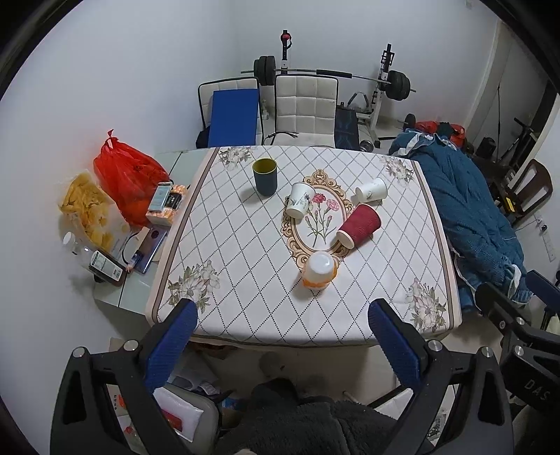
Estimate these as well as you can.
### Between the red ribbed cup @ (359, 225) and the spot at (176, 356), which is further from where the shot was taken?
red ribbed cup @ (359, 225)

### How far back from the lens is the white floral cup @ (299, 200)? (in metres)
0.568

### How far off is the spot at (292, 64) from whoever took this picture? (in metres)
1.659

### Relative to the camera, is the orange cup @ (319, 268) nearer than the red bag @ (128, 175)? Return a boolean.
True

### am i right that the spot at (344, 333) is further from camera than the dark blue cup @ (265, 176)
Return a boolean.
False

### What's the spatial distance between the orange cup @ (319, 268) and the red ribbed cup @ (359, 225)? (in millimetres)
168

